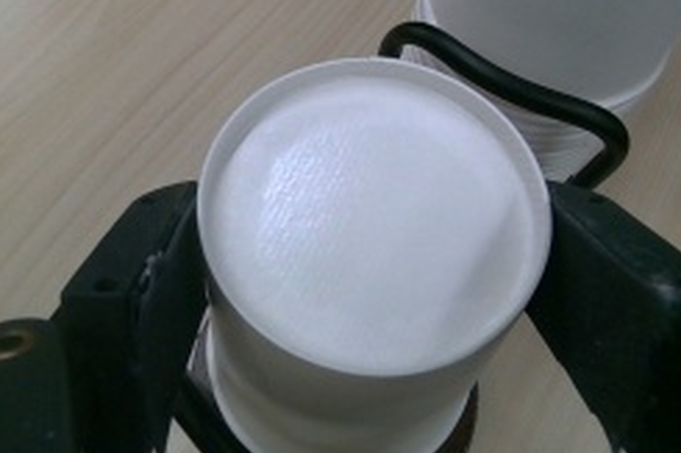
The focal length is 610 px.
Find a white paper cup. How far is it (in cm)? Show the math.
Position in the image: (376, 207)
Endpoints: (202, 178), (491, 350)
Apparent size = √((491 - 202)² + (350 - 178)²) = 336 px
Real size ≈ 4.7 cm
Distance = focal length · real size / apparent size = 610 · 4.7 / 336 = 8.5 cm
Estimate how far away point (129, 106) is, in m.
0.290
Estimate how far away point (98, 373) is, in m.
0.071
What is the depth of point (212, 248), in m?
0.085
